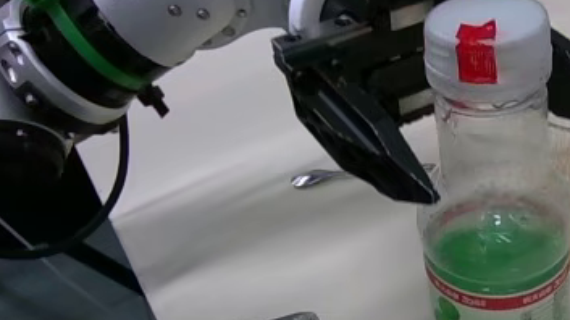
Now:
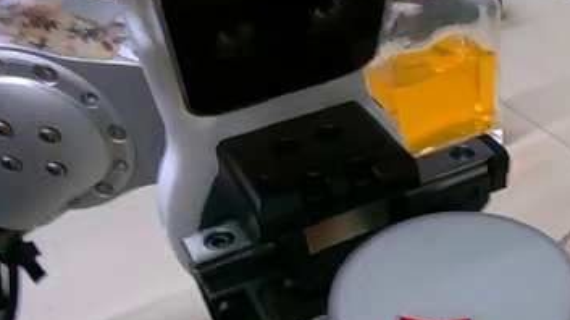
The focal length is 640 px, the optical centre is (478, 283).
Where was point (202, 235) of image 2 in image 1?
[314, 38]
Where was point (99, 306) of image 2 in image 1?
[174, 181]
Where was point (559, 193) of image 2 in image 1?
hidden
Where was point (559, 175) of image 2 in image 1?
hidden
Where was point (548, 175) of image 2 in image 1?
hidden
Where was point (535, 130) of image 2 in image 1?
hidden
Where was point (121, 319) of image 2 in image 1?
[194, 188]
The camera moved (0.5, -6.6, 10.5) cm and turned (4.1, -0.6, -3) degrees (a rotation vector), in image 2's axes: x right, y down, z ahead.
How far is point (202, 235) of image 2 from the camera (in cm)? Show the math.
Match in image 1: (314, 38)
Lens distortion: small
Corrected for the turn = (314, 38) rotated by (-4.1, 0.6, 3) degrees = (337, 82)
Shift in y = 82 - 235 = -153 px
Pixels from centre = 82 - 283 = -201 px
Depth = (focal length * move down - pixels from centre * move ahead) / shift = (640 * (-6.6) - (-201) * 10.5) / (-153) = (-4224 - (-2110.5)) / (-153) = -2113.5 / (-153) = 13.8 cm
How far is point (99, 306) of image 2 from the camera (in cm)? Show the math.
Match in image 1: (174, 181)
Lens distortion: too large to triangulate
Depth ≈ 36.3 cm
